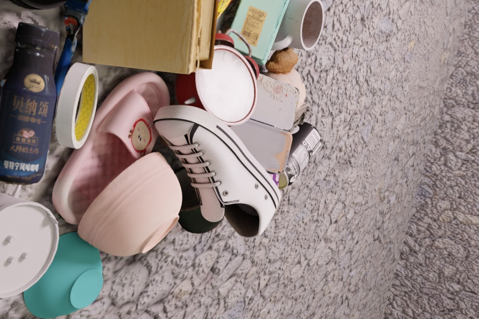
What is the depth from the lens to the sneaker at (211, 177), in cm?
67.3
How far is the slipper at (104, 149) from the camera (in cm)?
63.0
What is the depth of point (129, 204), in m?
0.598
